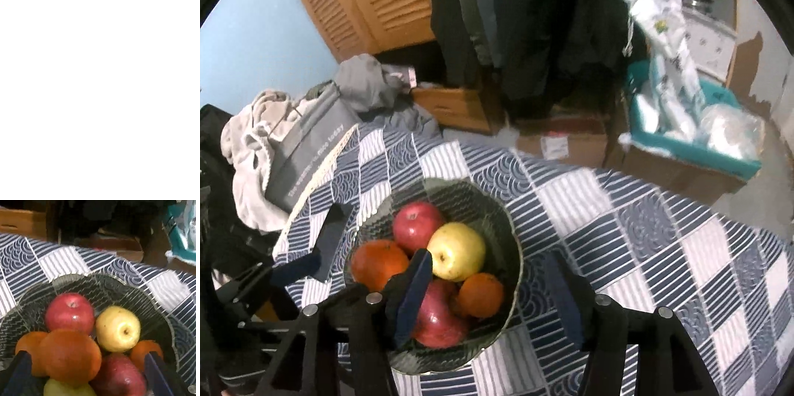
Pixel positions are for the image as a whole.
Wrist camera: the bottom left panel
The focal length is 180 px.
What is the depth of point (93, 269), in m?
0.33
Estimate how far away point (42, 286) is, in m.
0.29
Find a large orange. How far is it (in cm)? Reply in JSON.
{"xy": [71, 356], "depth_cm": 16.6}
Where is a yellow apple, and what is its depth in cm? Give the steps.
Position in the image: (117, 328)
Edge pixels: (117, 352), (118, 306)
Size in pixels = √((118 − 117)² + (352 − 306)²) = 46 px
Real size ≈ 6.0 cm
Distance from the camera = focal length × real size / size in pixels = 180 × 6.0 / 46 = 23.5 cm
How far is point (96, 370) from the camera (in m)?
0.18
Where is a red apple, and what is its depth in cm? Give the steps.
Position in the image: (70, 314)
Edge pixels: (46, 310), (94, 315)
Size in pixels = √((94 − 46)² + (315 − 310)²) = 48 px
Real size ≈ 6.4 cm
Distance from the camera = focal length × real size / size in pixels = 180 × 6.4 / 48 = 24.0 cm
